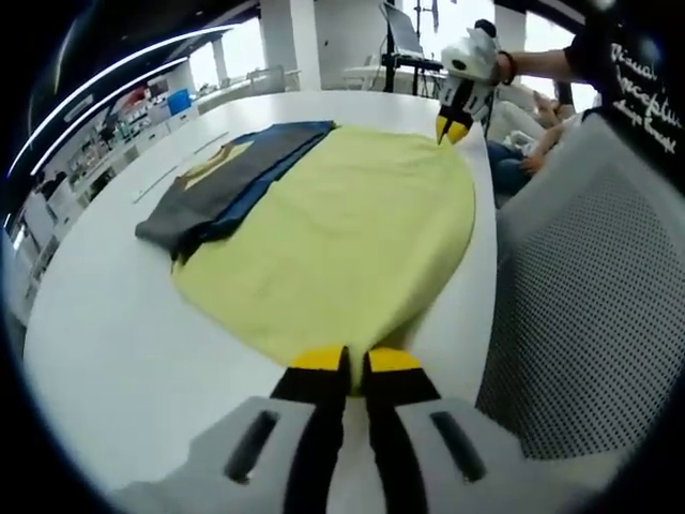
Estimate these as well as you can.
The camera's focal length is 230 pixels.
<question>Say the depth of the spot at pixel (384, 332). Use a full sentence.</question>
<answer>The spot at pixel (384, 332) appears at a camera distance of 128 mm.</answer>
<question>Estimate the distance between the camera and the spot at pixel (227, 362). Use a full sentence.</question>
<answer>The image puts the spot at pixel (227, 362) at a depth of 121 mm.</answer>
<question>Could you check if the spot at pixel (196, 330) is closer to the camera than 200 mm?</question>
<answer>yes</answer>
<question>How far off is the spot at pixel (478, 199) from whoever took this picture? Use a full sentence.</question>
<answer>From the lens, the spot at pixel (478, 199) is about 221 mm away.</answer>
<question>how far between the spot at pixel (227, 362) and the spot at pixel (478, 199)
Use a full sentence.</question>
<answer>A string stretched from the spot at pixel (227, 362) to the spot at pixel (478, 199) would measure 280 mm.</answer>
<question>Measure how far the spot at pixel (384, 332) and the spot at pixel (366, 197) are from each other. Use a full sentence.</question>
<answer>Taking depth into account, the spot at pixel (384, 332) and the spot at pixel (366, 197) are 139 mm apart.</answer>
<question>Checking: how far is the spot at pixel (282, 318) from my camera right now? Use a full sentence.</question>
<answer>The estimated depth of the spot at pixel (282, 318) from the camera is 142 mm.</answer>
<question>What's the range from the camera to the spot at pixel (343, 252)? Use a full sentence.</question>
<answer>The spot at pixel (343, 252) lies at roughly 177 mm from the camera.</answer>
